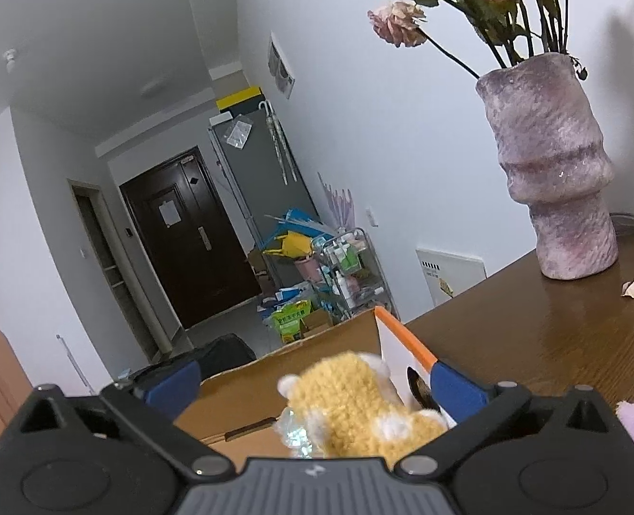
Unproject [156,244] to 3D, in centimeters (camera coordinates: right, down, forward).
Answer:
(-208.7, -18.7, 430.6)

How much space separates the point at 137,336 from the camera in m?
3.170

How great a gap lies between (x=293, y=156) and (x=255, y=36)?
1028 mm

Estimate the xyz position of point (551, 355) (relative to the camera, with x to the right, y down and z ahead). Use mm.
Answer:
(194, 78, 239)

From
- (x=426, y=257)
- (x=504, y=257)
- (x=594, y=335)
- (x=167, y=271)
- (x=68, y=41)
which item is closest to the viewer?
(x=594, y=335)

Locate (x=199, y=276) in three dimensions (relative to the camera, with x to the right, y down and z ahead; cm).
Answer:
(-152.7, 23.9, 446.9)

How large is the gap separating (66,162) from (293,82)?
8.357ft

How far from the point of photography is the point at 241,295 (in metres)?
4.623

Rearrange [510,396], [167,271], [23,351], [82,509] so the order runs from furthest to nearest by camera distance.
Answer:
[167,271]
[23,351]
[510,396]
[82,509]

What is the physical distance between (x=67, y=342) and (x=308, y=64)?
8.058ft

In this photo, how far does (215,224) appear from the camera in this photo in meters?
4.466

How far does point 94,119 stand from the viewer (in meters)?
3.140

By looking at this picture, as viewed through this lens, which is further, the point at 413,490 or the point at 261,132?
the point at 261,132

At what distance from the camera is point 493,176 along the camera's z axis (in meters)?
0.753

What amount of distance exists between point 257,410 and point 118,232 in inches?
160.27

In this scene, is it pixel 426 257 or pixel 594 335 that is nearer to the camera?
pixel 594 335

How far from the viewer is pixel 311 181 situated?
260.0 centimetres

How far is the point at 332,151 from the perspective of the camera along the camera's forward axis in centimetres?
184.8

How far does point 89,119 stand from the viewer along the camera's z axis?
3.059 metres

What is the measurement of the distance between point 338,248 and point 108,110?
3.135 meters

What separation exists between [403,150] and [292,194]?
1.805m

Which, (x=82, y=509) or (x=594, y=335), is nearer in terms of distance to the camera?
(x=82, y=509)

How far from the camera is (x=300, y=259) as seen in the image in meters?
2.522
